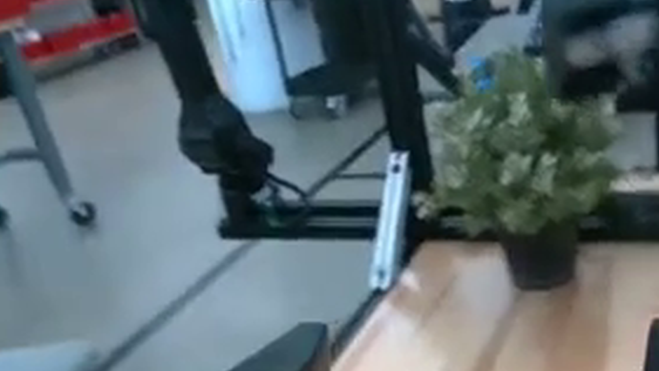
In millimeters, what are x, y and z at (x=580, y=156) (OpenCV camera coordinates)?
(209, -24, 613)

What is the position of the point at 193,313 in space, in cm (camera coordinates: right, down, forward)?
(-48.0, 46.5, 279.4)

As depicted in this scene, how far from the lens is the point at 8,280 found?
3.456 m

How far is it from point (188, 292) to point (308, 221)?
2.100 meters

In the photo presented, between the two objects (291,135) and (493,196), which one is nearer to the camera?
(493,196)

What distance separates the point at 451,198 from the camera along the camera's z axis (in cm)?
66.2

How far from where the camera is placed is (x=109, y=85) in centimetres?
592.6

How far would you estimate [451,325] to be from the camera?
2.262 feet

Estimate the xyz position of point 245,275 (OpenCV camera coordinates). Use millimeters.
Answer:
(-316, 354, 2993)

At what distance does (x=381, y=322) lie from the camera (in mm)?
723

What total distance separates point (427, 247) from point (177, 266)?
248.0 centimetres

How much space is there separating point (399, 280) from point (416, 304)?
5.5cm

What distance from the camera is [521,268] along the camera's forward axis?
0.708 metres

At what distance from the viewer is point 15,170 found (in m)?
5.097

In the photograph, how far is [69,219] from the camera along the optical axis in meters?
4.066

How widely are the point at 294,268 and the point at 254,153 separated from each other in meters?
2.027

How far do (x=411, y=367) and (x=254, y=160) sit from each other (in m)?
0.413

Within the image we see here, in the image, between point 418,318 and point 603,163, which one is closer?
point 603,163

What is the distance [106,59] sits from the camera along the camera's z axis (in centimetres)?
629.5

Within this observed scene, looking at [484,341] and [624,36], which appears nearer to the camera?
[624,36]

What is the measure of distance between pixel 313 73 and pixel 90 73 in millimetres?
2258

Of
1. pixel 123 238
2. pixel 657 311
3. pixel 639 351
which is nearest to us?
pixel 639 351

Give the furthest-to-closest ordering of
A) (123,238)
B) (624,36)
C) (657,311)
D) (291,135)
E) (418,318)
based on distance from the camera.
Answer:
(291,135), (123,238), (418,318), (657,311), (624,36)
